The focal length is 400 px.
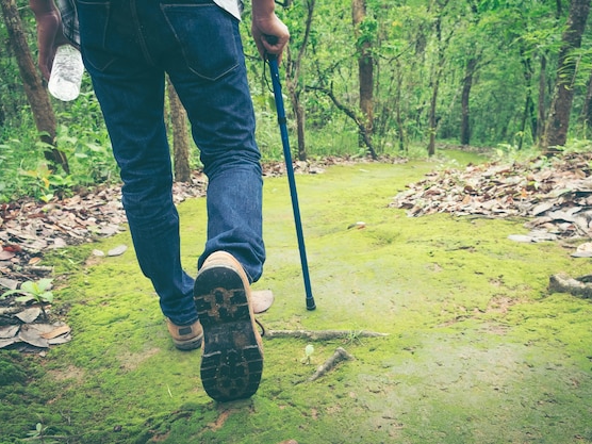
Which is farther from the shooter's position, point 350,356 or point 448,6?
point 448,6

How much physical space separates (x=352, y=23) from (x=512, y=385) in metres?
10.2

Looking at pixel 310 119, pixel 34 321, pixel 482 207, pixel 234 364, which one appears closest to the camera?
pixel 234 364

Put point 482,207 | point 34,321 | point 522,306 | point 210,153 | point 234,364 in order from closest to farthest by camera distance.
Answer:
point 234,364, point 210,153, point 522,306, point 34,321, point 482,207

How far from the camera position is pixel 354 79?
1534cm

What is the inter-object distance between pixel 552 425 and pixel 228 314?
905 mm

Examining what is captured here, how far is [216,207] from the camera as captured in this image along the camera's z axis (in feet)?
4.16

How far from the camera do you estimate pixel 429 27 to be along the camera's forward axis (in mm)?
12457

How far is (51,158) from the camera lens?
186 inches

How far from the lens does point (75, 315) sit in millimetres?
2067

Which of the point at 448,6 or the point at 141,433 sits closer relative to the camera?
the point at 141,433

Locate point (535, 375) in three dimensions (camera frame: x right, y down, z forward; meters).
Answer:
(0.73, 0.47, 1.19)

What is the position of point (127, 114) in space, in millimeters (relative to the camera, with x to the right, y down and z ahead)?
(-585, -374, 1397)

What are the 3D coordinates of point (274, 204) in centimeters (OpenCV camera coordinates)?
(-25, -20, 459)

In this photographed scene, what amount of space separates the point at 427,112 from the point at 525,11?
10861mm

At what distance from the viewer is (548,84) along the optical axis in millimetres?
16959

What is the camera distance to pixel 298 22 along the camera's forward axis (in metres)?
7.55

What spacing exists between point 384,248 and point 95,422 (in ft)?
5.98

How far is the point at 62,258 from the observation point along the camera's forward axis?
2820 mm

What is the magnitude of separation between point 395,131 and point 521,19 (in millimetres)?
4025

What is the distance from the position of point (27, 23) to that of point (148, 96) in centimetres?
941

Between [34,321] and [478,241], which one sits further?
[478,241]

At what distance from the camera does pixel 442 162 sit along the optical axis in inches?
426
